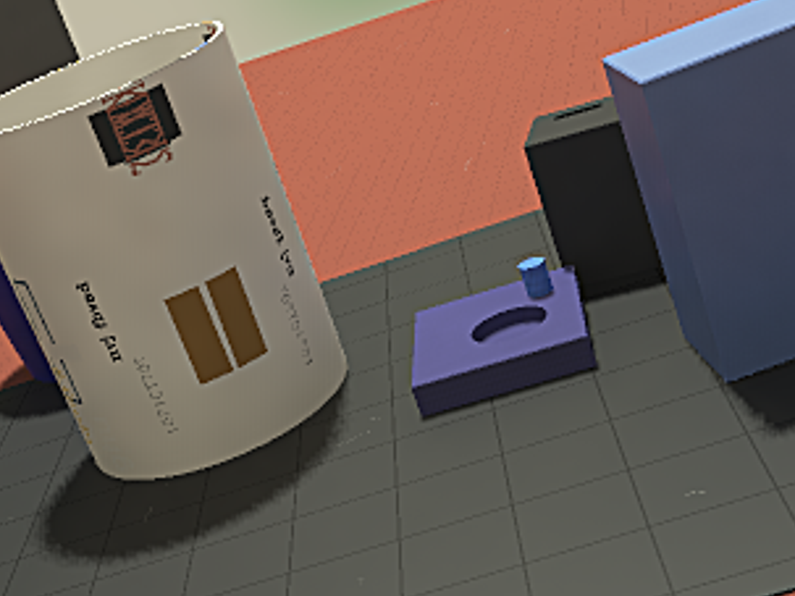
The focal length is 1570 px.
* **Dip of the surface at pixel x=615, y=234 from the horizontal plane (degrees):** 90
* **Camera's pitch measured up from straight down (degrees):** 71
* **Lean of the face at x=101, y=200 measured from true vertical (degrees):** 1
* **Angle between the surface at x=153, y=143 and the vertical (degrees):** 0
